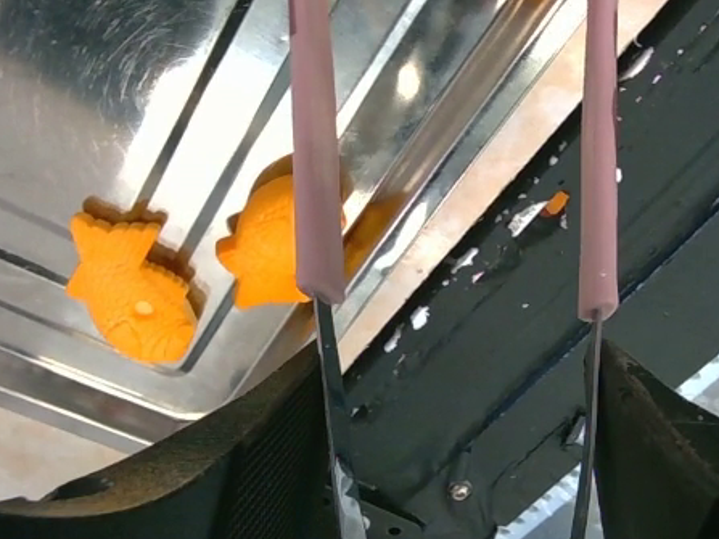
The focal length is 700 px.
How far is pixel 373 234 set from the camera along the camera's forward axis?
255 millimetres

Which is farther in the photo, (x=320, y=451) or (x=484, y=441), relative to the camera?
(x=484, y=441)

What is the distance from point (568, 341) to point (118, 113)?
18.9 centimetres

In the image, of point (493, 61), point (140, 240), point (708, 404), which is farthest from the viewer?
point (708, 404)

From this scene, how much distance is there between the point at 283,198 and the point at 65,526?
7.63 inches

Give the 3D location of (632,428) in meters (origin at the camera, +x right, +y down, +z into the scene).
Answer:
(0.042, 0.025, 0.103)

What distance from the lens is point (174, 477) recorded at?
81 mm

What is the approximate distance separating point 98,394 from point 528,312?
185 millimetres

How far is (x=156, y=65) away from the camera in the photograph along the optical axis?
23.2cm

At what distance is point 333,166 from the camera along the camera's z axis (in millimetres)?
140

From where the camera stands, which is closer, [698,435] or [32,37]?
[698,435]

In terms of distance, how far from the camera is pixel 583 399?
29.3 centimetres

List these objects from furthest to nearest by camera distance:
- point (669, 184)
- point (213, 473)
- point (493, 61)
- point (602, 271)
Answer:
point (669, 184)
point (493, 61)
point (602, 271)
point (213, 473)

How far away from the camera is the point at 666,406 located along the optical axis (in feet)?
0.33

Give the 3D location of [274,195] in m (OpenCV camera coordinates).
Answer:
(-0.028, -0.025, 0.240)

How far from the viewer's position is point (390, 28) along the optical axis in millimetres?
219

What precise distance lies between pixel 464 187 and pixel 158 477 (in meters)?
0.18

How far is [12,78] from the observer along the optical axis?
0.24m

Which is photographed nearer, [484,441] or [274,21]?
[274,21]

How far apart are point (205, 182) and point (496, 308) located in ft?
0.39

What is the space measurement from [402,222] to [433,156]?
0.091 feet

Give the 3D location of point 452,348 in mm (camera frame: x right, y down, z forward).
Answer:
(39, 33, 288)

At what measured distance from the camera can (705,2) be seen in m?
0.20
